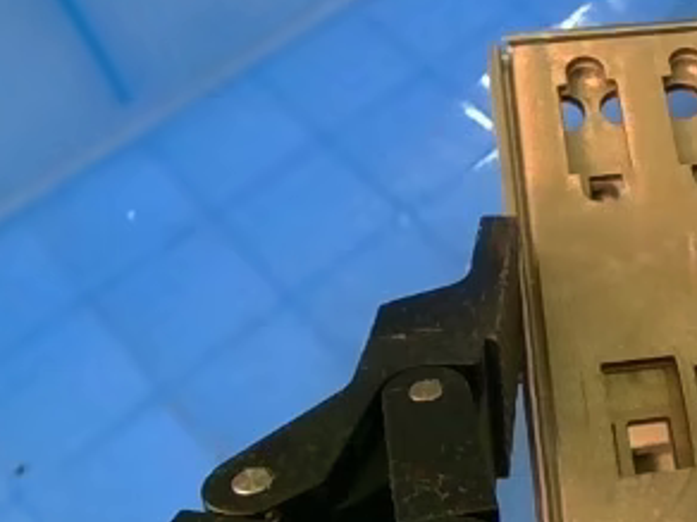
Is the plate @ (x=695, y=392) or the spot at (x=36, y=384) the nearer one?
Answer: The plate @ (x=695, y=392).
